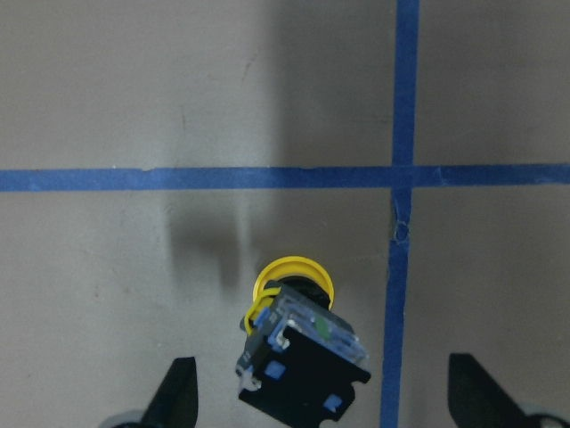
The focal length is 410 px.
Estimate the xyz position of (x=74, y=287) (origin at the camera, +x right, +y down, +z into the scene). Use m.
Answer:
(-0.102, 0.035, 0.196)

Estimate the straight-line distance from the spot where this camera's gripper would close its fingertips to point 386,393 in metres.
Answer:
0.08

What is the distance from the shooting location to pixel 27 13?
169mm

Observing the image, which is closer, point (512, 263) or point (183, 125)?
point (183, 125)

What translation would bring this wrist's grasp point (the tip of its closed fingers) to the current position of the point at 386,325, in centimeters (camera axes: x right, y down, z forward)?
(3.7, -0.2, 4.6)

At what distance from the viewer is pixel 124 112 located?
0.588ft

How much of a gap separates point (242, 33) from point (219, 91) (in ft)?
0.09

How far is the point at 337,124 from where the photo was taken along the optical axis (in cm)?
18.5

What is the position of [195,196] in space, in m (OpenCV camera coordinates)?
(-0.043, -0.008, 0.189)

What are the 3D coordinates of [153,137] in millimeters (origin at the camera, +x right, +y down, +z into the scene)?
(-60, -33, 182)

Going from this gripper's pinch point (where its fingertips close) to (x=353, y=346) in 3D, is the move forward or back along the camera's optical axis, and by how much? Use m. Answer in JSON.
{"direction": "back", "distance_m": 0.027}

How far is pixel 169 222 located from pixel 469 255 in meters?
0.14

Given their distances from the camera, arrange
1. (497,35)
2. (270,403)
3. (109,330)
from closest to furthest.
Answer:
(270,403) → (497,35) → (109,330)

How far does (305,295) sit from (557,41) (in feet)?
0.52

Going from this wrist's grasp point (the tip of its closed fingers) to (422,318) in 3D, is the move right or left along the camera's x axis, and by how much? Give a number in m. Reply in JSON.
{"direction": "right", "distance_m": 0.055}

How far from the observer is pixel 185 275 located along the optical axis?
197mm

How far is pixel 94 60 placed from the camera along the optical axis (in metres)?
0.17

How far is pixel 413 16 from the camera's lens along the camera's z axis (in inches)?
6.94

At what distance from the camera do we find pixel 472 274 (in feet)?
0.67

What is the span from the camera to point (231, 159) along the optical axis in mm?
186

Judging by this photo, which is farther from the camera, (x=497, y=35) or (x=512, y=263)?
(x=512, y=263)

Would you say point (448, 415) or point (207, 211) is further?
point (448, 415)

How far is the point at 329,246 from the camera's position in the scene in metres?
0.20

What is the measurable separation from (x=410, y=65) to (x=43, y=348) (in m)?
0.22

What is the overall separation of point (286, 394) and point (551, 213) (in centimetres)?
15.6

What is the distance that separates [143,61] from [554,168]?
0.632ft

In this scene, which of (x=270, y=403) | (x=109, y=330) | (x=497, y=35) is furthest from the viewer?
(x=109, y=330)
